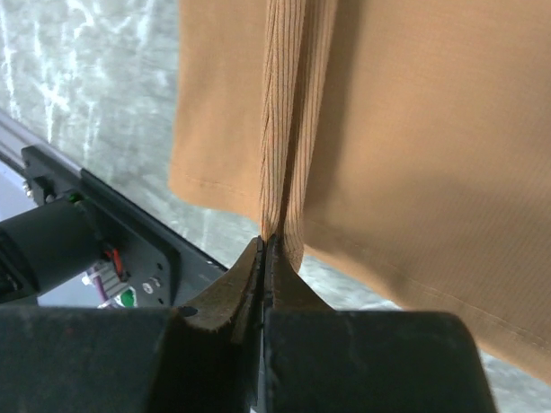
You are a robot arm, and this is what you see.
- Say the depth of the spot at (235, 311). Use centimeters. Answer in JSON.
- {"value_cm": 7.6}
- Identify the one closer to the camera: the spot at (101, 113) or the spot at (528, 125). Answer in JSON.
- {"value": "spot at (528, 125)"}
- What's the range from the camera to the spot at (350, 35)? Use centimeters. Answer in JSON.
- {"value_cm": 12.1}
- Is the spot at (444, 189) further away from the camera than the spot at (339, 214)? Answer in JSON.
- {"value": false}
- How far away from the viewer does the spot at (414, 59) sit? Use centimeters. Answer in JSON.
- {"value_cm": 11.2}
